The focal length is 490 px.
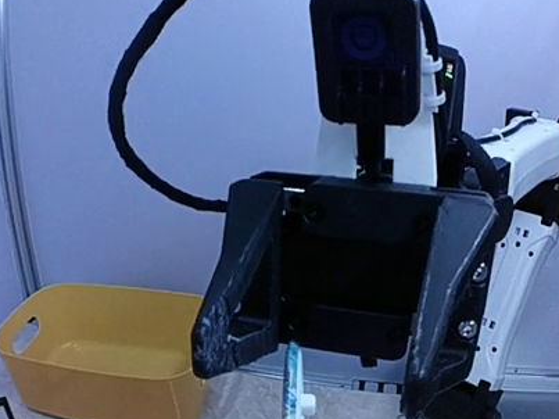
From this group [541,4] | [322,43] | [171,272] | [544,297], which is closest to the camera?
[322,43]

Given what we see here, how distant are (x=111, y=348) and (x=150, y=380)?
0.253 m

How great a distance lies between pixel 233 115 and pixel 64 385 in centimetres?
43.6

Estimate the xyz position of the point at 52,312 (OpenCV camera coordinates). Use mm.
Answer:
(-375, 170, 738)

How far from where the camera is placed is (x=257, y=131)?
2.252 feet

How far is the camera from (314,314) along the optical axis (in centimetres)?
18.2

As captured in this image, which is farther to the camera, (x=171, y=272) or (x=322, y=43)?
(x=171, y=272)

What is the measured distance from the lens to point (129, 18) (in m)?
0.676

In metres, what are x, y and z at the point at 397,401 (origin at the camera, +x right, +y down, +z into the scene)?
(0.171, 0.280, 0.665)

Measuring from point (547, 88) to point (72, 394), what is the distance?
2.432 ft

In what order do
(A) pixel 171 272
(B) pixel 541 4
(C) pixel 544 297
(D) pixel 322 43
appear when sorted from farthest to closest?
1. (A) pixel 171 272
2. (C) pixel 544 297
3. (B) pixel 541 4
4. (D) pixel 322 43

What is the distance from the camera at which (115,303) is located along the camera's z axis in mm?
756

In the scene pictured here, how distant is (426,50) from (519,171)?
0.214 meters

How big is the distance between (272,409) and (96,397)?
244mm

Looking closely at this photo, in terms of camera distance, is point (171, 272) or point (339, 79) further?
point (171, 272)

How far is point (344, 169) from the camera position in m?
0.194

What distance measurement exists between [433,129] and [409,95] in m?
0.037

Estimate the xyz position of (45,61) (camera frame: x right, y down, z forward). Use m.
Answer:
(-0.394, -0.247, 0.734)

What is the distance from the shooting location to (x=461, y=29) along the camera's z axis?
57.3 cm

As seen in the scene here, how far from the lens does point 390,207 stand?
0.167 metres

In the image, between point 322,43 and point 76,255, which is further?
point 76,255

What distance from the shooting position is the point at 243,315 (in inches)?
6.46

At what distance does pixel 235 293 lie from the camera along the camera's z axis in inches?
5.46
